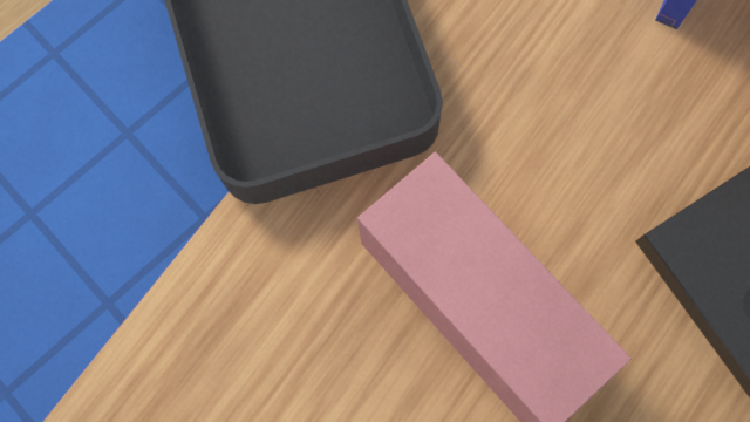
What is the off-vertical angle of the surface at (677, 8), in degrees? 0
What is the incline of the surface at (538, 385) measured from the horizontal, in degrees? 0
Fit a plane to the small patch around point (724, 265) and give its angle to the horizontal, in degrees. 0
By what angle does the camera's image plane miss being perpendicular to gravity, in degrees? 15
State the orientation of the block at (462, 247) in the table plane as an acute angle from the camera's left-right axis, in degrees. 49
